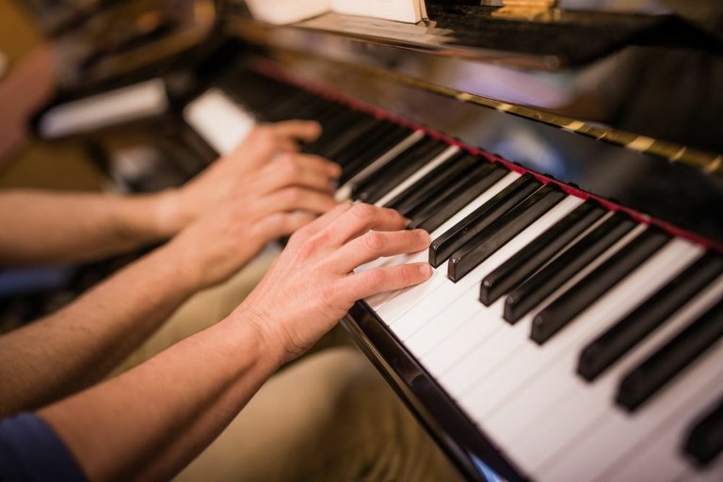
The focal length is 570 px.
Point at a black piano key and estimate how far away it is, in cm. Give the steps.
Pixel: (596, 284)
Endpoints: (530, 337), (662, 232)
Apparent size = √((662 - 530)² + (337 - 232)²) = 169 px
Actual size ≈ 8.7 cm
Distance = focal length × actual size / apparent size = 570 × 8.7 / 169 = 29.3 cm
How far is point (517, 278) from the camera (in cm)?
31.4
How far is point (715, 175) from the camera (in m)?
0.262
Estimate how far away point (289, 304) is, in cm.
34.2
